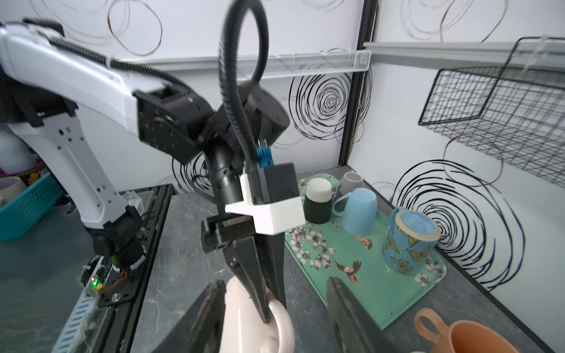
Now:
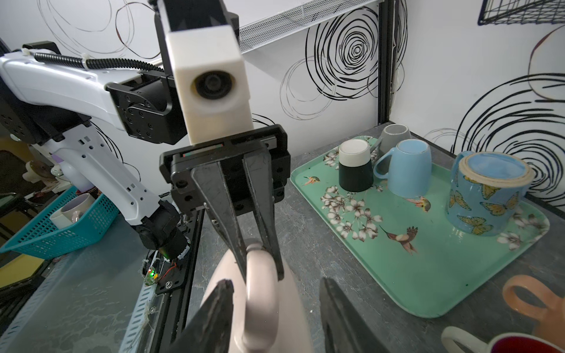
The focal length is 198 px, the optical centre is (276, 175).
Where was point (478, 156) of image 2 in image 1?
[408, 212]
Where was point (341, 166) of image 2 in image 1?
[306, 198]
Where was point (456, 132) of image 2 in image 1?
[395, 187]
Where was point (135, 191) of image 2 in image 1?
[105, 192]
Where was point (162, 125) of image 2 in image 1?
moved
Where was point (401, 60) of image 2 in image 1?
[362, 119]
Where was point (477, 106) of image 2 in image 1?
[410, 171]
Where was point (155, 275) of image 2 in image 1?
[99, 285]
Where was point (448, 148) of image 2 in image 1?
[388, 198]
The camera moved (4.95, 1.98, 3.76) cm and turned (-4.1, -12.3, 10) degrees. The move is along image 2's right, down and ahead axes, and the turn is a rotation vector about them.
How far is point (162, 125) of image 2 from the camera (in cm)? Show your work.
Match in image 1: it moved, so can't triangulate
Estimated depth ~ 20.9 cm
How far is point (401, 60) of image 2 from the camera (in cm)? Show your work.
Match in image 1: (362, 119)
Lens distortion: small, but non-square pixels can throw off triangulation
Estimated depth ~ 65.5 cm
